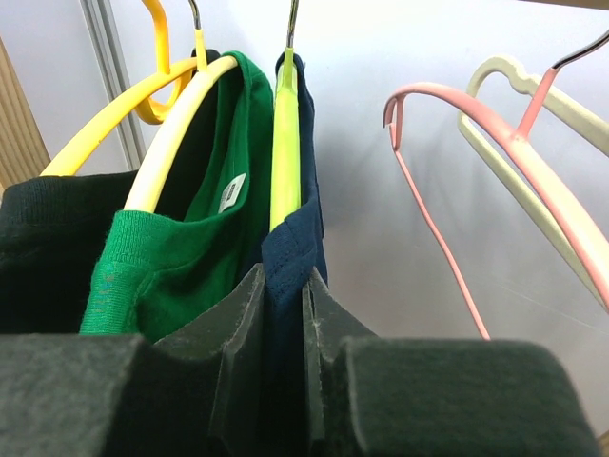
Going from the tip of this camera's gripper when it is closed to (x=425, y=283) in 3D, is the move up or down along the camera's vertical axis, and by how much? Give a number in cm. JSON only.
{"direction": "down", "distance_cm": 5.8}

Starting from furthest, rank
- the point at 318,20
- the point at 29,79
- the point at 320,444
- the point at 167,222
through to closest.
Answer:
the point at 29,79
the point at 318,20
the point at 167,222
the point at 320,444

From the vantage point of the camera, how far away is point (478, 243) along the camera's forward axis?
0.429m

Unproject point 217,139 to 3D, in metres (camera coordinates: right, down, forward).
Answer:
(-0.056, -0.058, 0.247)

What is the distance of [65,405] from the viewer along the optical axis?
0.030 meters

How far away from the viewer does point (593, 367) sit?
1.405 ft

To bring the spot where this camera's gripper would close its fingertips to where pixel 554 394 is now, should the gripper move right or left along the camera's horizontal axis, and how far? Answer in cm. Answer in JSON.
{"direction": "right", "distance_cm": 2.8}

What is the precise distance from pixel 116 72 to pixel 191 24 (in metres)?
0.196

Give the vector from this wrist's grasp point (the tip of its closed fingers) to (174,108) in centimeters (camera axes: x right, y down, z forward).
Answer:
(-5.4, -7.6, 2.8)

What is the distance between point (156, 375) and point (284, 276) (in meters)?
0.083

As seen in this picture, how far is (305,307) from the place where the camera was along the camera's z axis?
10.0 cm

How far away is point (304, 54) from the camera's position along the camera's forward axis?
0.431m

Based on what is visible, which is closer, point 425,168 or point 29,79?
point 425,168

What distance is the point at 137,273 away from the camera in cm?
13.1

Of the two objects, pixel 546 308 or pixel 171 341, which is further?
pixel 546 308

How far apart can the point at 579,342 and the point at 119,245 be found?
1.631 ft

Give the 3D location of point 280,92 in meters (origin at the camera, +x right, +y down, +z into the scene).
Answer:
(-0.011, -0.068, 0.187)

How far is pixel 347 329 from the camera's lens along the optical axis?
3.29 inches

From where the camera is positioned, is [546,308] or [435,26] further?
[546,308]

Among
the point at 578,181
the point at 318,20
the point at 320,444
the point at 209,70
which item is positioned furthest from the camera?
the point at 318,20

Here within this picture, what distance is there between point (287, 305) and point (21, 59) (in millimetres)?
625

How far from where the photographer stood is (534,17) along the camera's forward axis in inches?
11.70

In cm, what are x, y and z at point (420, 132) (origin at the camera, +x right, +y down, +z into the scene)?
(12.9, -10.1, 40.1)

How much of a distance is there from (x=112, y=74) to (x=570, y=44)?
64.5 cm

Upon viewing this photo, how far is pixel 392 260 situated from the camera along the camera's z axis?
517 mm

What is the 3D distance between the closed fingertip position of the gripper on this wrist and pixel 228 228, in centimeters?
6.9
